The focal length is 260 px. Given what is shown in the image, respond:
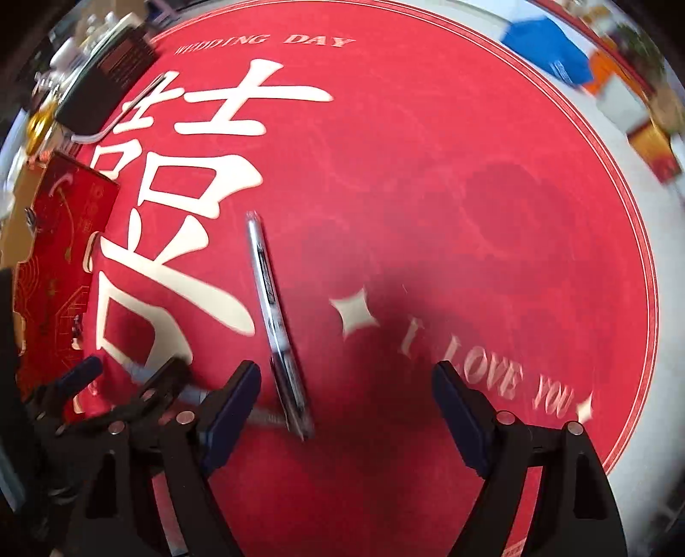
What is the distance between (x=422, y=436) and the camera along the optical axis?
132 mm

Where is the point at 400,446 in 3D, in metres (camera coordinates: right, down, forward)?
(0.032, 0.089, 0.133)

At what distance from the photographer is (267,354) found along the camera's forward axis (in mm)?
142

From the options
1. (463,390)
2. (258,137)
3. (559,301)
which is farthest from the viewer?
(258,137)

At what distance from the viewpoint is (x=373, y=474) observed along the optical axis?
5.22 inches

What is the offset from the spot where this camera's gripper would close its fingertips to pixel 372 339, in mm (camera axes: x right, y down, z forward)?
(13, -12, 9)

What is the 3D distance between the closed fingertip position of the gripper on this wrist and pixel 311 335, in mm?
27

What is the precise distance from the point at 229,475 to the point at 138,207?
0.22 metres

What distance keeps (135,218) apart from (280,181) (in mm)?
132

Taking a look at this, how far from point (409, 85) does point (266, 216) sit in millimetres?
144

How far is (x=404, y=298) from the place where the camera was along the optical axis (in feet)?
0.45

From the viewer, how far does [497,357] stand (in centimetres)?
13.2

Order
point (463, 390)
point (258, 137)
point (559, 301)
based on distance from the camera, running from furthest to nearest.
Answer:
point (258, 137)
point (559, 301)
point (463, 390)

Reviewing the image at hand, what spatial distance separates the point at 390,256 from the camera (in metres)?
0.14

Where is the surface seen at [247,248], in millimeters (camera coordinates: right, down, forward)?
(-58, -26, 147)

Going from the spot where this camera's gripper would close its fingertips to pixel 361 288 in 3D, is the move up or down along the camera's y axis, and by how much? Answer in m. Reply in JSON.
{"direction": "up", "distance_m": 0.039}

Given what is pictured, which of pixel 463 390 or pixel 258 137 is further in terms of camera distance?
pixel 258 137

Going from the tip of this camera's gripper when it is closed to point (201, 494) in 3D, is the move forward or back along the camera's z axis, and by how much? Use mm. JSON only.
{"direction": "back", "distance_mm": 87}

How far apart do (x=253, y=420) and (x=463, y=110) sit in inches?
9.86

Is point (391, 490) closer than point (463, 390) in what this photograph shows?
No

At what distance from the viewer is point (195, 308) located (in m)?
0.15

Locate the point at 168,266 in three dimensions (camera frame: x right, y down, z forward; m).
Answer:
(-0.122, -0.018, 0.152)

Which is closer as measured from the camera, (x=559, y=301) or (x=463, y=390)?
(x=463, y=390)

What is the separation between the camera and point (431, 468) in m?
0.13

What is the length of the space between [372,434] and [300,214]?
13.3 cm

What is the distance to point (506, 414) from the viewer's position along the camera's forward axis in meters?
0.07

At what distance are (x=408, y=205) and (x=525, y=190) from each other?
0.282 feet
